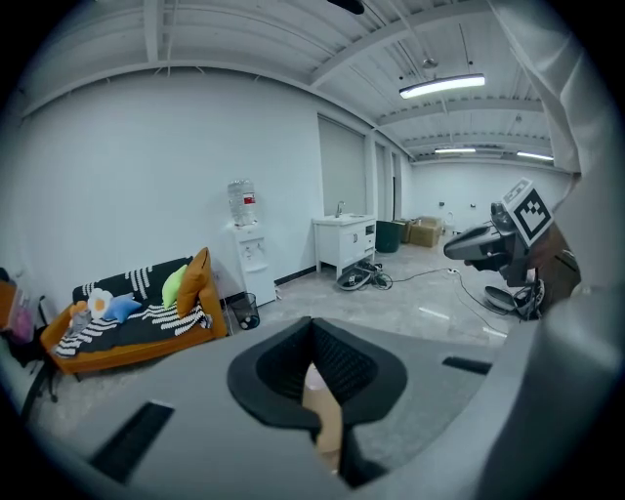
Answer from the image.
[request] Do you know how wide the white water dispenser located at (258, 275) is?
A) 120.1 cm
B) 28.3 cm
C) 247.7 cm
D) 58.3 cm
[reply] B
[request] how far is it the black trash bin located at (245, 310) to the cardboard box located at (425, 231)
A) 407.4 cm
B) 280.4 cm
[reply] A
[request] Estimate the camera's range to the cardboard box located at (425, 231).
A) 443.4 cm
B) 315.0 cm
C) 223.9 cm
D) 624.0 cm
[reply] B
